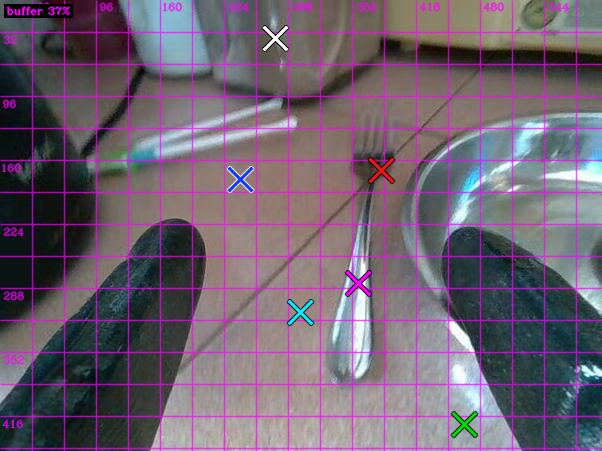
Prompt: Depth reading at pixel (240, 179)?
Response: The depth is 23 cm.

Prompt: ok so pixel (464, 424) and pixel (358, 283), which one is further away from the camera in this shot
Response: Pixel (358, 283) is farther.

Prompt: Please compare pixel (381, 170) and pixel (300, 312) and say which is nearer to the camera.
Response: I'd say pixel (300, 312).

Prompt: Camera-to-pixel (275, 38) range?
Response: Depth: 25 cm.

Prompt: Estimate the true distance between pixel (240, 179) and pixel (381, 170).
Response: approx 8 cm

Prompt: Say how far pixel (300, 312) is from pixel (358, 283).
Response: About 3 cm.

